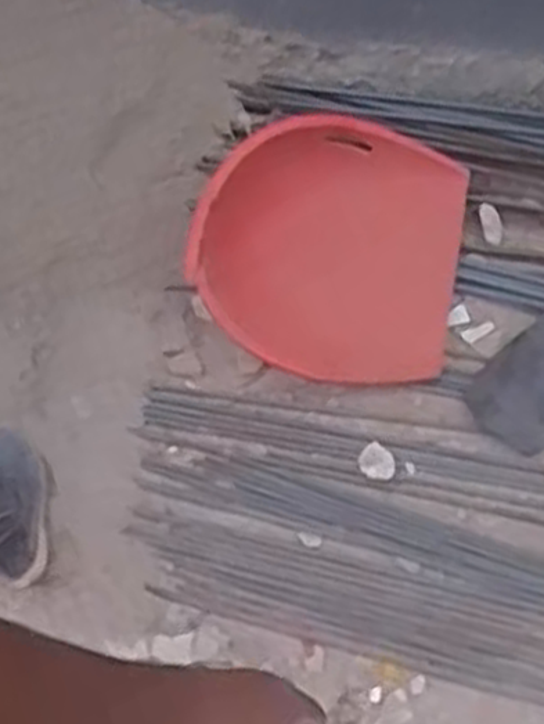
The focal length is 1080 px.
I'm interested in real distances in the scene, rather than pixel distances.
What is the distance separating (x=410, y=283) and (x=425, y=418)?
24.1 cm

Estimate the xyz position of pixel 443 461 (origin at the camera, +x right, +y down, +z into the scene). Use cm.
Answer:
(26.5, 15.3, 167.0)

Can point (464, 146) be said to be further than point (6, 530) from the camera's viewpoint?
Yes

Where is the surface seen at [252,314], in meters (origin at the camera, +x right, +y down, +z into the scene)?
(-0.032, -0.079, 1.790)

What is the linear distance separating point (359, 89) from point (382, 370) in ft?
1.85

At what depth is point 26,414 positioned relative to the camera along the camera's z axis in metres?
1.79

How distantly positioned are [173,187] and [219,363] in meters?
0.34

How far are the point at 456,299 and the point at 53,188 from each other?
0.72 meters

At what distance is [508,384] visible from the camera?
1680 mm

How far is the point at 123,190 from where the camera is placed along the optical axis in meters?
1.90

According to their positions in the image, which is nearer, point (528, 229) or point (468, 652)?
point (468, 652)

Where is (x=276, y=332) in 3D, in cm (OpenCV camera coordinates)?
(0.7, -4.9, 178.5)

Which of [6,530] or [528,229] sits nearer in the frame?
[6,530]

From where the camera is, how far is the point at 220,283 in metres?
1.79

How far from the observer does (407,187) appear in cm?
184.2

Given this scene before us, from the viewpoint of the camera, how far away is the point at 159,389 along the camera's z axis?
5.959ft

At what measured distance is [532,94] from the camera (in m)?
1.91

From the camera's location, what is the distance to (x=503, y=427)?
5.442 ft

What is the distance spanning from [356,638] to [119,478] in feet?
1.46

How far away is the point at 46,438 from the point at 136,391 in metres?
0.16

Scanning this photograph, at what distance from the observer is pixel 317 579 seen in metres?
1.61
